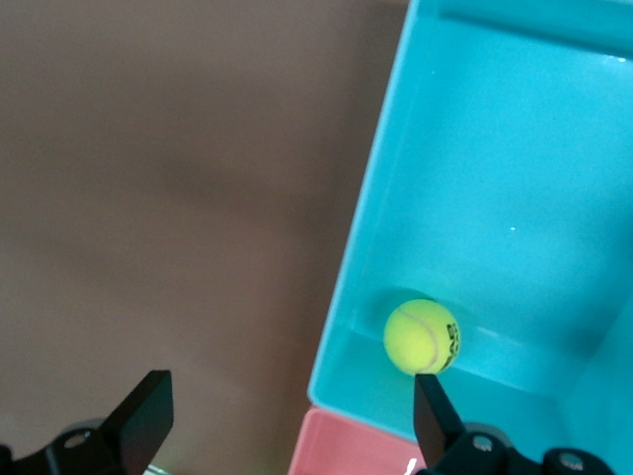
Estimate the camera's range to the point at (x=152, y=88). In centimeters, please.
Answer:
roughly 37.8 cm
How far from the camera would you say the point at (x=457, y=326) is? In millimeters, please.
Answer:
roughly 345 mm
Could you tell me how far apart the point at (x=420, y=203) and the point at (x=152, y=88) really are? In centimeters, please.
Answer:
roughly 26.4 cm
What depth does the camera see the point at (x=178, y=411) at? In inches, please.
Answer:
roughly 20.7 in
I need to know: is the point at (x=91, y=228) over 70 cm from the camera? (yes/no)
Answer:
no
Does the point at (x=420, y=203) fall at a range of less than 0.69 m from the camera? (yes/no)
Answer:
yes
